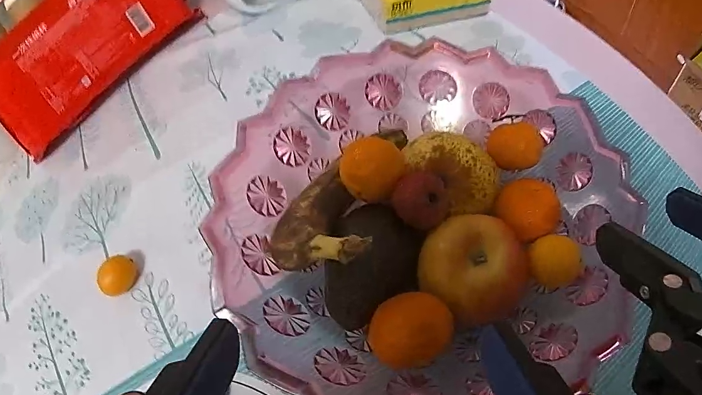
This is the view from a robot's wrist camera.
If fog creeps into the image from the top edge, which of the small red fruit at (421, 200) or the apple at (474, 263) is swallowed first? the small red fruit
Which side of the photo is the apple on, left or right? right
